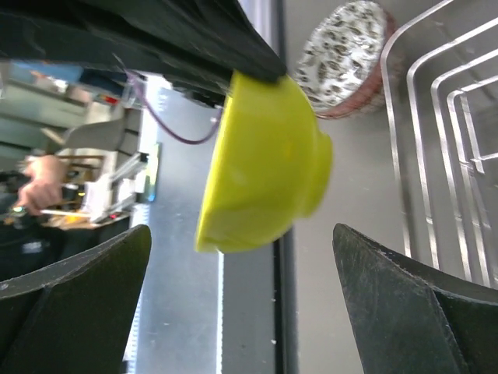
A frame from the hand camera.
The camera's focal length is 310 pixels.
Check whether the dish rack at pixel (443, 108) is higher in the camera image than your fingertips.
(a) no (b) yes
(b) yes
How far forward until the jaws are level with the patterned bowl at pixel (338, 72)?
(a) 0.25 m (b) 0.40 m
(a) 0.25 m
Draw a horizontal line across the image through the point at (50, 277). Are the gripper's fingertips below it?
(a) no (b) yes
(a) no
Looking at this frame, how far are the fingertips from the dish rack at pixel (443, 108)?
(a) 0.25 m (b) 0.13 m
(a) 0.25 m
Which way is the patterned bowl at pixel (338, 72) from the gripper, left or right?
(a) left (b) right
(b) right
